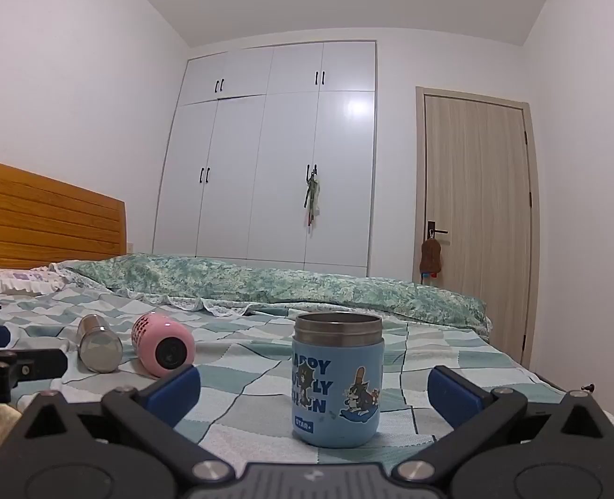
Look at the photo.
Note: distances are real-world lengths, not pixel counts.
Euclidean distance the spot at (213,484) to the spot at (546,263): 253.2 cm
Euclidean distance the spot at (358,283) to the spot at (318,131): 161.8 cm
camera range to the spot at (358,283): 118.0 cm
measured depth of the spot at (506,420): 6.7 cm
